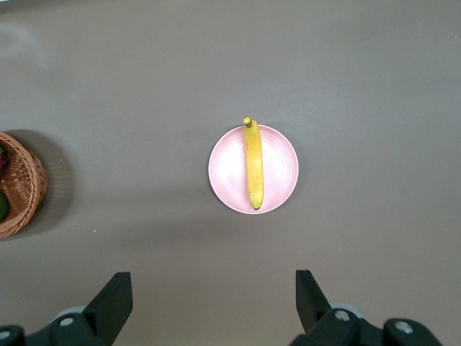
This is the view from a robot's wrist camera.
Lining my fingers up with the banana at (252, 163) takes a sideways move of 5.6 centimetres to the right.
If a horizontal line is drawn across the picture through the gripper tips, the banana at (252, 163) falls above it.
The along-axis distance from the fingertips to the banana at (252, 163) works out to 42.0 centimetres.
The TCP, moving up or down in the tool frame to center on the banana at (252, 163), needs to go 3.3 centimetres up.
